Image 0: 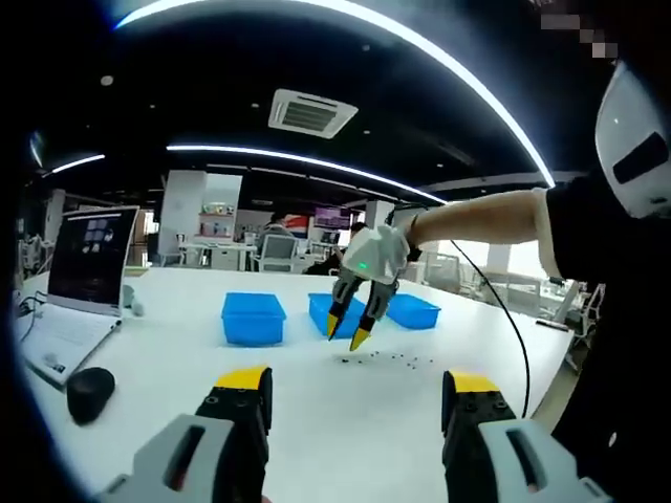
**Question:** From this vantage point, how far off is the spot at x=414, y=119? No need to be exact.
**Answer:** 214 centimetres

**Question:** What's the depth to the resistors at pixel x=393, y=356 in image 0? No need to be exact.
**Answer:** 38 centimetres

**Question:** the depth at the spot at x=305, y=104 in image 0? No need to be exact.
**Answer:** 185 centimetres

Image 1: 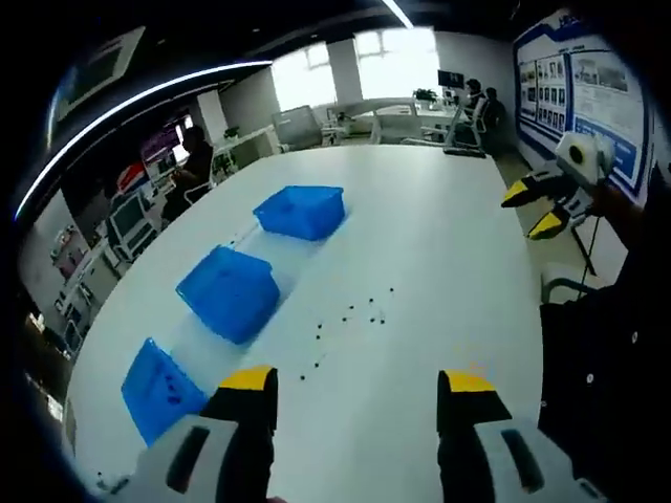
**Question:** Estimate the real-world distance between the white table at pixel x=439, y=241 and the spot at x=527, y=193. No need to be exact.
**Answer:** 17 centimetres

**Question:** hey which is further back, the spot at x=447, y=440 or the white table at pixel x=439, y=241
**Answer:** the white table at pixel x=439, y=241

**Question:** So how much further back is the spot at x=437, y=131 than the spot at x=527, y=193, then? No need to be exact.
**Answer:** 131 centimetres

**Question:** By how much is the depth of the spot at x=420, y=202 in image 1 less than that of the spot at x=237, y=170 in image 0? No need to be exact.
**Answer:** 367 centimetres

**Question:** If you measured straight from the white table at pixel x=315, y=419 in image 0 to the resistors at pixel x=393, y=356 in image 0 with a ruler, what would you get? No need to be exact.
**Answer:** 21 centimetres

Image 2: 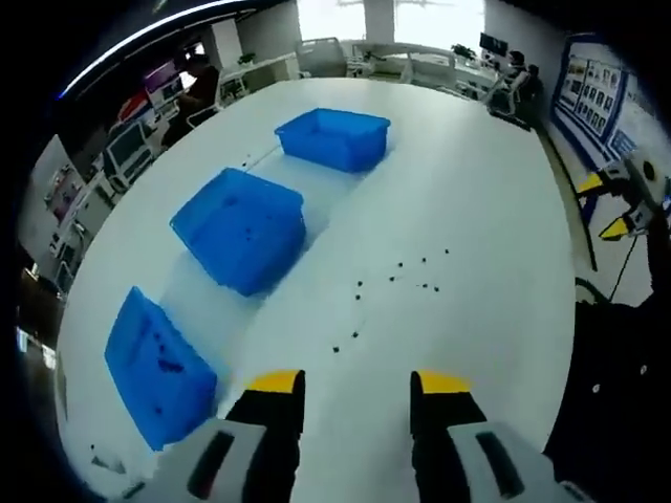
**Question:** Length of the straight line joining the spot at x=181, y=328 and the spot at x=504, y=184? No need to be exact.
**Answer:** 53 centimetres

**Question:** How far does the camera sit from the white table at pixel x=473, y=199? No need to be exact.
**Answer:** 28 centimetres

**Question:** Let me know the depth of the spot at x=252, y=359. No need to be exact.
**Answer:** 19 centimetres

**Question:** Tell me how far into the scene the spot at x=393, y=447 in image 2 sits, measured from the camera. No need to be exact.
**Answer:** 15 centimetres

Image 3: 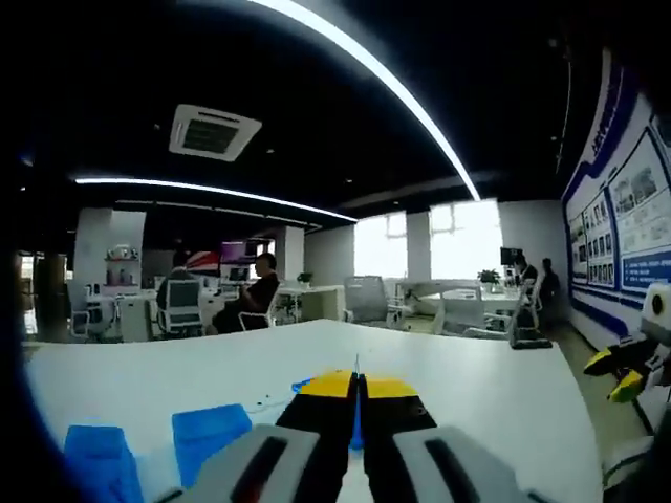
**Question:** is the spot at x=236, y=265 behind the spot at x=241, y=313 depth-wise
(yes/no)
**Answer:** yes

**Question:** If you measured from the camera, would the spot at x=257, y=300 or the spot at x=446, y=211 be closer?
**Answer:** the spot at x=257, y=300

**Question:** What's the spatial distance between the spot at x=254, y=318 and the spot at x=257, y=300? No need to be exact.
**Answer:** 19 centimetres

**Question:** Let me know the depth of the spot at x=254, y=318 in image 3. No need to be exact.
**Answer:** 203 centimetres

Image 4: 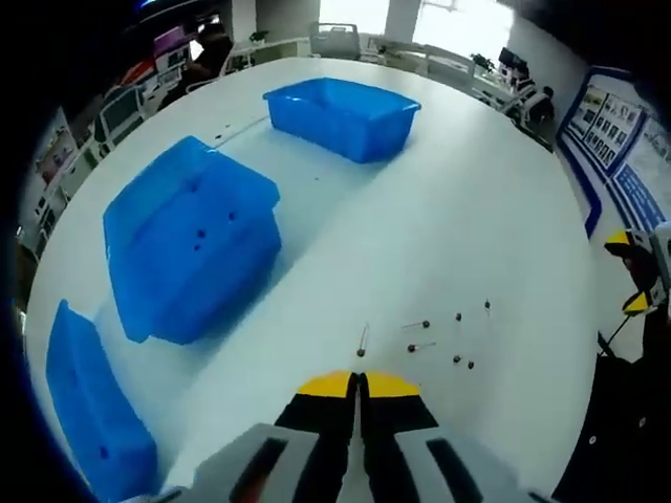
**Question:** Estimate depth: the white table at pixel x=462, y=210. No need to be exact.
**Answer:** 20 centimetres

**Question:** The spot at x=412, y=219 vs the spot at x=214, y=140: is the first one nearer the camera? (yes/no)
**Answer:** yes

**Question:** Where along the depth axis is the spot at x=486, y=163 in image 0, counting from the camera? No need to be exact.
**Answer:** 278 centimetres

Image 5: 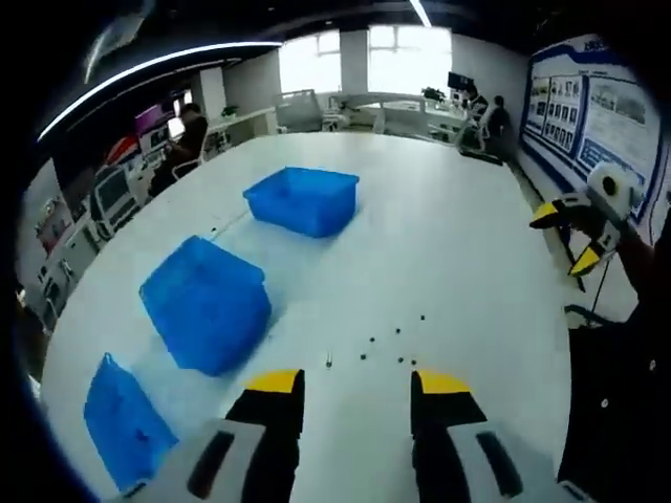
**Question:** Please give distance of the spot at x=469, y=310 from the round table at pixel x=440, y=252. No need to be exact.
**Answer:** 10 centimetres

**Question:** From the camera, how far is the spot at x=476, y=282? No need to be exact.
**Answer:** 25 centimetres

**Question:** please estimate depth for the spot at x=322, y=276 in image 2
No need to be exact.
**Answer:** 23 centimetres

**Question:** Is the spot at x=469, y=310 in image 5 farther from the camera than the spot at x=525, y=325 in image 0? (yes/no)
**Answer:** no

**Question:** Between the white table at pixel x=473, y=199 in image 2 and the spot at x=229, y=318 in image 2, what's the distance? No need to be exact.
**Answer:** 36 centimetres

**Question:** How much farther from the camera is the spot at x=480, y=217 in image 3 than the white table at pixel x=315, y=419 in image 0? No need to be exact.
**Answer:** 365 centimetres

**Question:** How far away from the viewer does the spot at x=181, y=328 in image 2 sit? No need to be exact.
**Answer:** 21 centimetres

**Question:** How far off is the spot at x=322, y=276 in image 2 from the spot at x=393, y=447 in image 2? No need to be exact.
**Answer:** 19 centimetres

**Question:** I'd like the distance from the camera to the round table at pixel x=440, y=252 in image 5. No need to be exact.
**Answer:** 29 centimetres

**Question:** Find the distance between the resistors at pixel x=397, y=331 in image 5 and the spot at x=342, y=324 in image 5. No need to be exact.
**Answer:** 6 centimetres

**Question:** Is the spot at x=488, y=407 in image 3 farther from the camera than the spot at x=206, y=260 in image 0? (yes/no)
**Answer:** no

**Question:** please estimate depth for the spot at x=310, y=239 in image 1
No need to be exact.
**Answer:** 40 centimetres

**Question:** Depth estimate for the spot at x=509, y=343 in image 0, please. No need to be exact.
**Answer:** 45 centimetres

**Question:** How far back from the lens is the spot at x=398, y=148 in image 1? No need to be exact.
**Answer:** 76 centimetres

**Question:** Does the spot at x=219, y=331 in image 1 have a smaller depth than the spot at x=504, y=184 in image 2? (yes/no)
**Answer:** yes

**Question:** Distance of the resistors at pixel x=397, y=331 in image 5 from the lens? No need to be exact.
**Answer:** 21 centimetres

